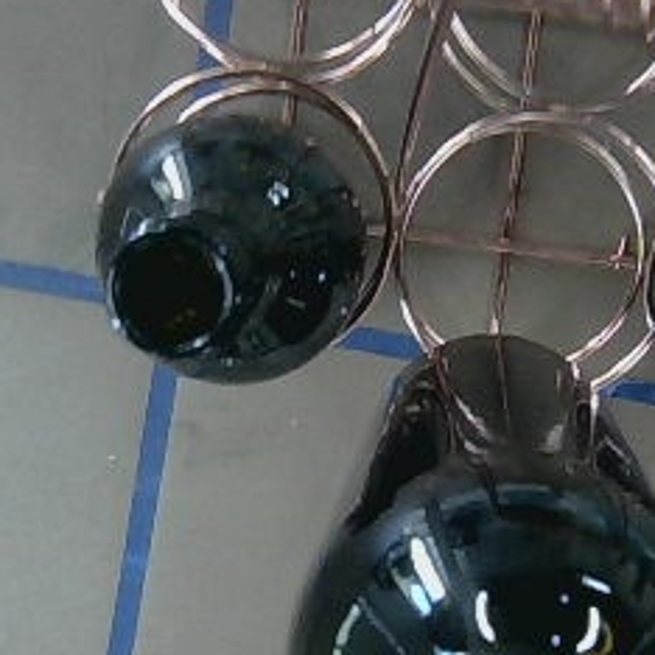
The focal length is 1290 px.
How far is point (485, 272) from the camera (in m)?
0.498
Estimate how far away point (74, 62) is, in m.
0.482
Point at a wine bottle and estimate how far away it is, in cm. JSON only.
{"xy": [230, 230], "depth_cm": 25.6}
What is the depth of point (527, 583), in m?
0.188
